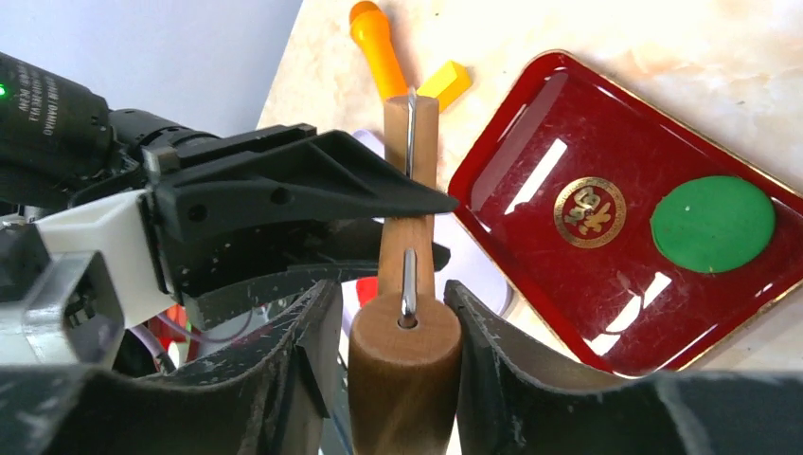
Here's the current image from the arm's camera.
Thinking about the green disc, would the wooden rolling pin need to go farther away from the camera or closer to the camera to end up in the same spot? Farther
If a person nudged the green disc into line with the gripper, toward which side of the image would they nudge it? Left
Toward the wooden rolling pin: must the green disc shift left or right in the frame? Left
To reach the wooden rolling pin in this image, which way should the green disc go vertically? Down
